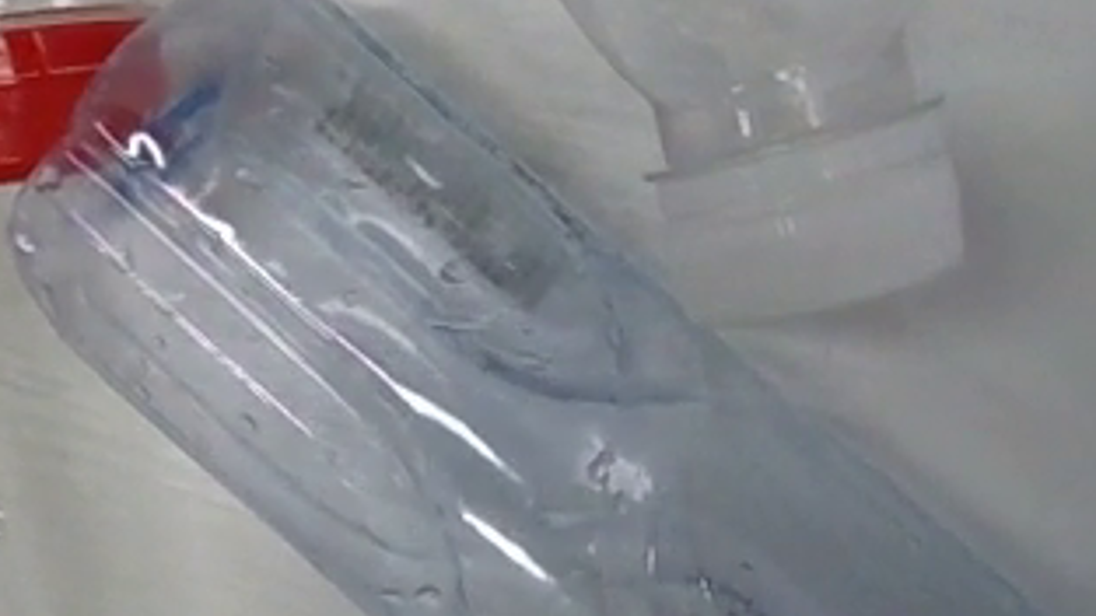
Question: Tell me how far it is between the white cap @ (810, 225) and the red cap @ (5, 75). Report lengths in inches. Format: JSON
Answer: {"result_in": 4}

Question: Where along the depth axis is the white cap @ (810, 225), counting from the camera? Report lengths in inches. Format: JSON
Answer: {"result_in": 6}

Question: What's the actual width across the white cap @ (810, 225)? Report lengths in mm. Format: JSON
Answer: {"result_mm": 18}

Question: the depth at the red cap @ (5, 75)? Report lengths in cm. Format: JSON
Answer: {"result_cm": 19}

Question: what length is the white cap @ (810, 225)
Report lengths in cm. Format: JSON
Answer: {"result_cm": 3}

